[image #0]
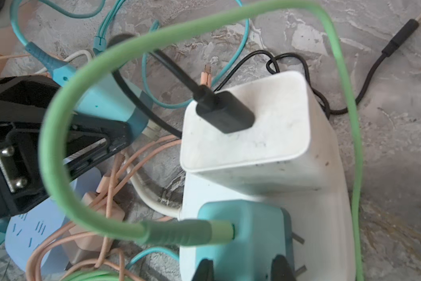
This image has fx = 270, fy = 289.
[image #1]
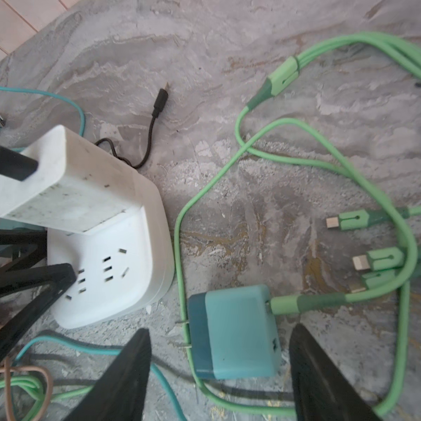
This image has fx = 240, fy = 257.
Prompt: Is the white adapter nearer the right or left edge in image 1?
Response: Left.

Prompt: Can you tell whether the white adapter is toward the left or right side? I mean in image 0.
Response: Right.

